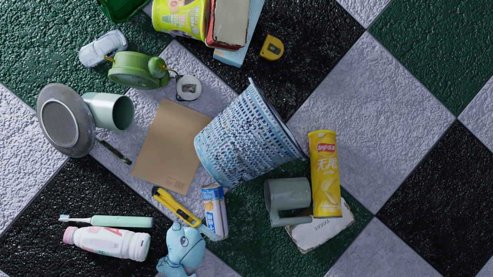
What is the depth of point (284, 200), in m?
0.840
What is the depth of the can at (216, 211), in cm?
88.7
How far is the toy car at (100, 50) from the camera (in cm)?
84.3
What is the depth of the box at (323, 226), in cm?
91.8
